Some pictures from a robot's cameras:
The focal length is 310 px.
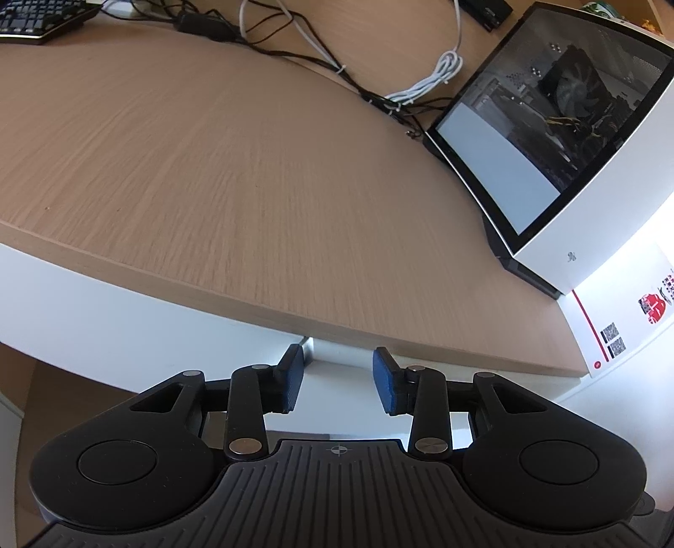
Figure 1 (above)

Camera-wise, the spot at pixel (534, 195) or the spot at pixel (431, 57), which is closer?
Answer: the spot at pixel (534, 195)
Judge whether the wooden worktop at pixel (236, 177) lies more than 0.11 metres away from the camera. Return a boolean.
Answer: true
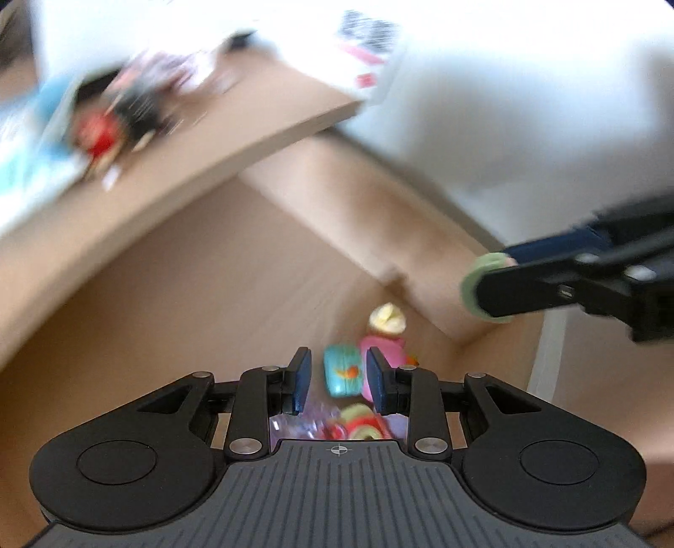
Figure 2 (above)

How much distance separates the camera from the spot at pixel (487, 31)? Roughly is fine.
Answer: 0.17 metres
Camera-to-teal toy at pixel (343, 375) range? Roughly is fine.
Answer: 0.24 metres
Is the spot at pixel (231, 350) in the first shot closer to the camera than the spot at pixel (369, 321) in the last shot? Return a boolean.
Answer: true
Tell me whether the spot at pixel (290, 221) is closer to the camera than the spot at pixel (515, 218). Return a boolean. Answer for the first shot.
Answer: true
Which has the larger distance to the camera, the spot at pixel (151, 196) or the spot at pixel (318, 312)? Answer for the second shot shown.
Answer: the spot at pixel (318, 312)
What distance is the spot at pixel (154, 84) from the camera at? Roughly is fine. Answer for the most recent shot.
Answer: 0.15 metres
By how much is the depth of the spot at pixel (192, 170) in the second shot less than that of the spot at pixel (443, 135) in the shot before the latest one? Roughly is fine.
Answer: 0.32 metres
